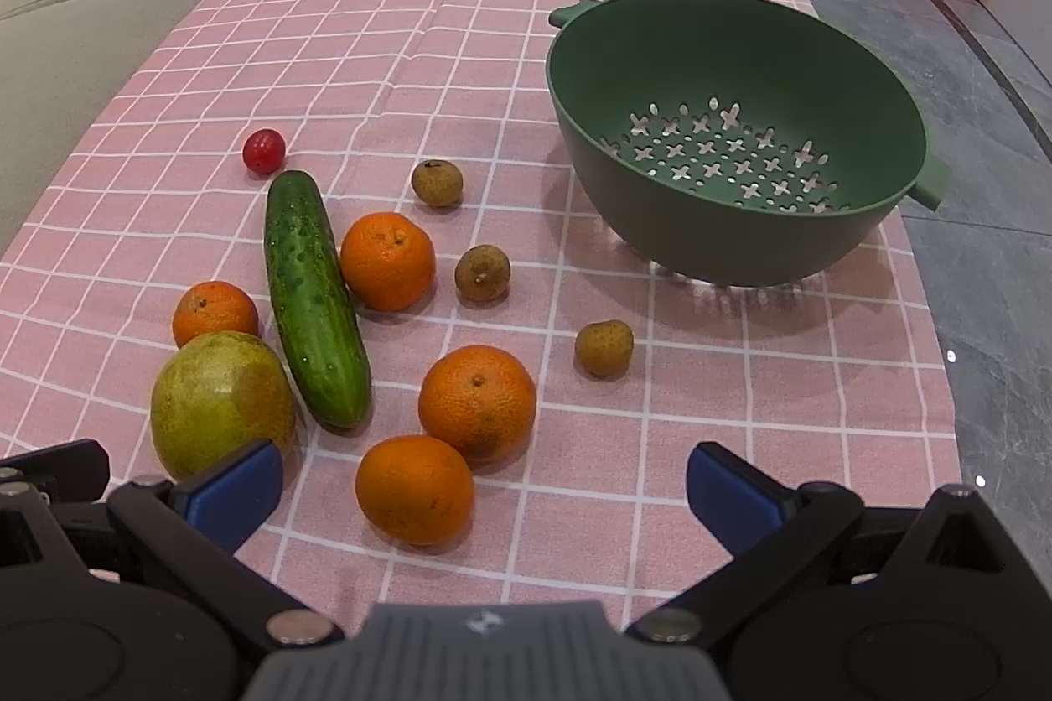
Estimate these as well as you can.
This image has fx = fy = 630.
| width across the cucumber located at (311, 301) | 3 centimetres. |
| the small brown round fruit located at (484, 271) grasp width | 3 centimetres. |
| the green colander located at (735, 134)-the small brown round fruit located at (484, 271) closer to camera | The small brown round fruit. |
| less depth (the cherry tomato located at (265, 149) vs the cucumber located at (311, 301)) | The cucumber. |
